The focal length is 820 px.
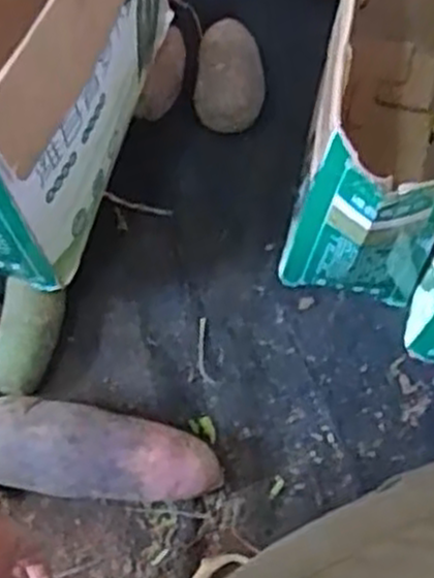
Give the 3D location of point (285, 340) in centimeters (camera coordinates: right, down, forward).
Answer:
(6.9, 5.1, 82.5)

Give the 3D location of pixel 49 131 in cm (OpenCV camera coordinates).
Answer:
(-12.8, -12.0, 62.4)

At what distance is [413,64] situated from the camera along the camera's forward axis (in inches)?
38.18

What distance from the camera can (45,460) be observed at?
0.688 metres

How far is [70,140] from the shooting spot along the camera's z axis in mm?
674

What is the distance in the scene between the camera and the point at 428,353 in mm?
804

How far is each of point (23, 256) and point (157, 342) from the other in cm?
16.7

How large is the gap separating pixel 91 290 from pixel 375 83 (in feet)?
1.398

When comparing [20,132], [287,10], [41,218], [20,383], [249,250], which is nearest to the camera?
[20,132]

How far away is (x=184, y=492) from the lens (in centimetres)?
71.2

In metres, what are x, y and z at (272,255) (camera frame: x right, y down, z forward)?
(0.057, -0.035, 0.855)

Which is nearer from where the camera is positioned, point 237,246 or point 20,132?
point 20,132

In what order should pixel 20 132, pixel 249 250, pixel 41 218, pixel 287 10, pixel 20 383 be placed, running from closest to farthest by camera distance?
1. pixel 20 132
2. pixel 41 218
3. pixel 20 383
4. pixel 249 250
5. pixel 287 10

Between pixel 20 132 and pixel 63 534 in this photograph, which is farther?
pixel 63 534

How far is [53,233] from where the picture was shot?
2.331 ft

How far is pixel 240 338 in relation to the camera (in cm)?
82.3

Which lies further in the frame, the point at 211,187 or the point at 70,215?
the point at 211,187

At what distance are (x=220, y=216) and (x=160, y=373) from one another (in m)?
0.182

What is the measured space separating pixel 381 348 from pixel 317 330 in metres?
0.065

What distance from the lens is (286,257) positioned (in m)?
0.842

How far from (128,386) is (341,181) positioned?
298 mm

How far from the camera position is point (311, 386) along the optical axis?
2.652 feet

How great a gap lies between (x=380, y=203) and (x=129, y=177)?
0.322 metres
